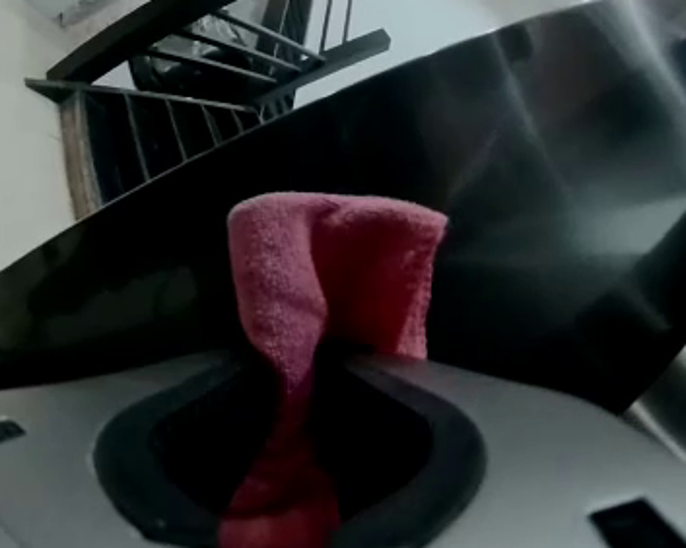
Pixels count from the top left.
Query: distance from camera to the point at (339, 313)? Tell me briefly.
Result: Depth: 0.110 metres.
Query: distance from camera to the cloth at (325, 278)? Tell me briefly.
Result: Depth: 0.107 metres.
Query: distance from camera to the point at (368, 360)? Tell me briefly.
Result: Depth: 0.100 metres.
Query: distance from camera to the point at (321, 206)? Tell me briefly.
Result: Depth: 0.102 metres.
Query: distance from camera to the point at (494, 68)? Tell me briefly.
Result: Depth: 0.113 metres.
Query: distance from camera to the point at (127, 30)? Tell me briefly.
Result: Depth: 0.809 metres.
